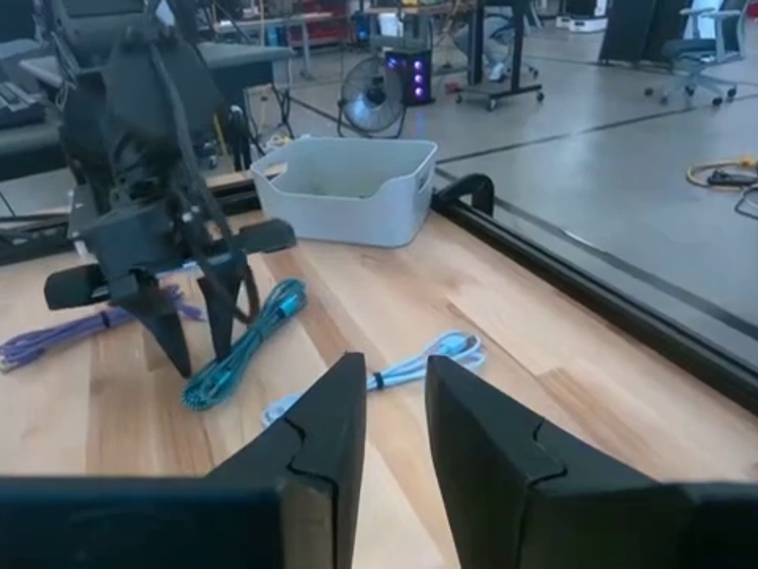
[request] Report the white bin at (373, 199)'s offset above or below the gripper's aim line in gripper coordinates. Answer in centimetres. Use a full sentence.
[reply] The up/down offset of the white bin at (373, 199) from the tool axis, in the gripper's own frame, is 4.8 cm down.
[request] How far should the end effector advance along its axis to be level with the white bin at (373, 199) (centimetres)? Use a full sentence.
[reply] The remaining forward travel before the fingers are even with the white bin at (373, 199) is 44.1 cm.
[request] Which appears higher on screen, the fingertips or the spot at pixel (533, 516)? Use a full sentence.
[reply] In the image, the fingertips appear higher than the spot at pixel (533, 516).
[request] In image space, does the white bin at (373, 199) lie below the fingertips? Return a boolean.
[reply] False.
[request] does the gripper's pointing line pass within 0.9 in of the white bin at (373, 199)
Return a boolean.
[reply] False
